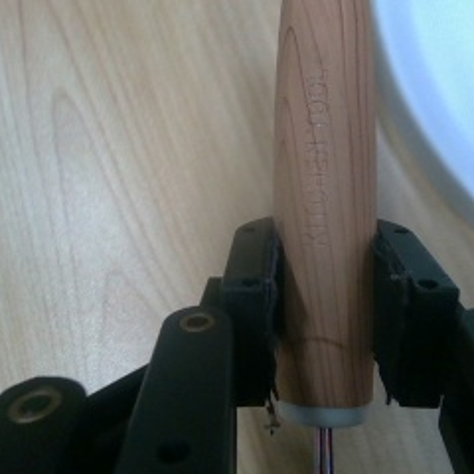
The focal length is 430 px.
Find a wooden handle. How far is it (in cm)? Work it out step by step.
Location: (322, 192)
Endpoints: (275, 204), (374, 204)
Apparent span = 374 - 275 = 99 px
True span ≈ 2.2 cm
Depth = focal length * true span / apparent span = 430 * 2.2 / 99 = 9.6 cm
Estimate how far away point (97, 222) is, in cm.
13.2
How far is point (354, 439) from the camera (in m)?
0.128
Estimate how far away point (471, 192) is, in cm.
13.3
